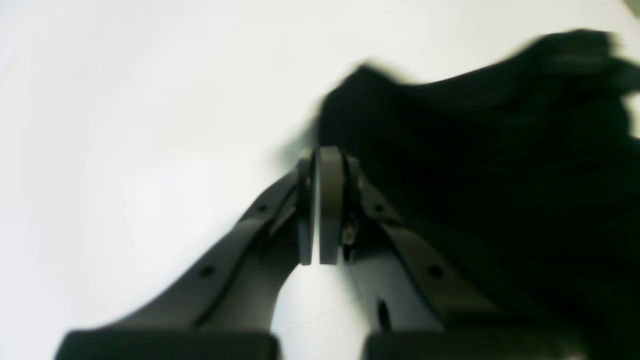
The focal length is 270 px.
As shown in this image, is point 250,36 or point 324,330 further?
point 250,36

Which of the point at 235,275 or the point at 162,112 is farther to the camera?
the point at 162,112

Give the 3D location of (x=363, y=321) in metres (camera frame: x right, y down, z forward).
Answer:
(0.020, 0.072, 0.140)

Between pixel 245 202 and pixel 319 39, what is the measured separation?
0.435 ft

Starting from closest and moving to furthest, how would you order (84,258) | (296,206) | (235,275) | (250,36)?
(235,275) < (296,206) < (84,258) < (250,36)

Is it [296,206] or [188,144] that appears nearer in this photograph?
[296,206]

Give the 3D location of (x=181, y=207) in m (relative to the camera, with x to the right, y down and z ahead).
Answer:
(-0.076, 0.013, 0.143)

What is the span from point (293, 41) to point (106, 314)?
0.193 meters

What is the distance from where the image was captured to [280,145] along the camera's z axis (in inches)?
6.50

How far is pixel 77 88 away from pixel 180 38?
6.7 centimetres

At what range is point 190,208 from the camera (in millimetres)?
144

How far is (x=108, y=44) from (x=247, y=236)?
180mm

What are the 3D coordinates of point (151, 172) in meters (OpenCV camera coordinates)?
(-0.094, -0.006, 0.146)

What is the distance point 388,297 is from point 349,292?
75mm

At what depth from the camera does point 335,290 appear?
0.143 metres

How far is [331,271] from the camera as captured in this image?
5.75 inches

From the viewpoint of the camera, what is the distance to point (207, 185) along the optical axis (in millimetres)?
149

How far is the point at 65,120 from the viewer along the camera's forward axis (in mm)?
147

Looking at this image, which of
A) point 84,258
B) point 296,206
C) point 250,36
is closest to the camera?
point 296,206

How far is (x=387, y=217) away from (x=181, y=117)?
0.139 metres

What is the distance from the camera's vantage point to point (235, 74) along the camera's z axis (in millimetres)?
177

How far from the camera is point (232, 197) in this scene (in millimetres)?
149

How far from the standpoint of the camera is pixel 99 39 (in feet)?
0.550
